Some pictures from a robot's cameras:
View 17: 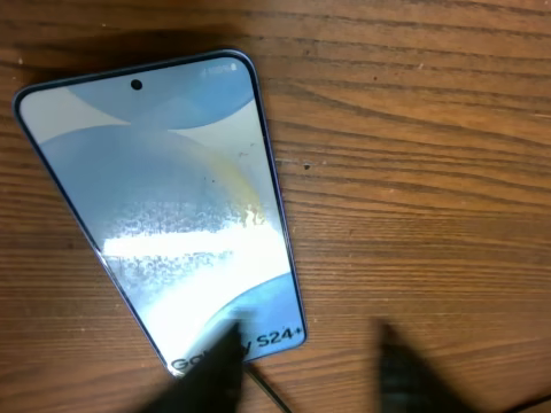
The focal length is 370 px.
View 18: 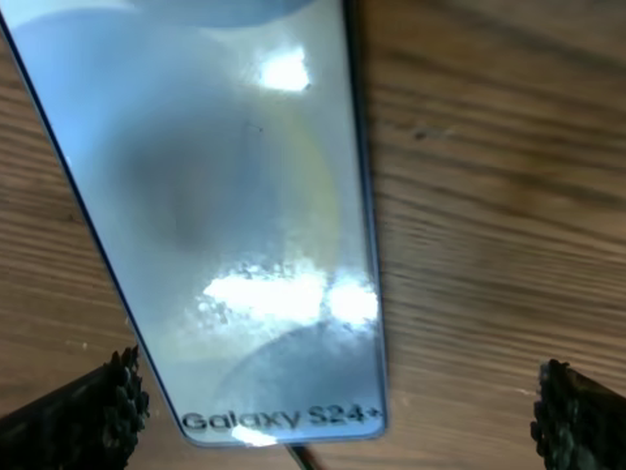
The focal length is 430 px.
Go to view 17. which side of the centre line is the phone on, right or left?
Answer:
left
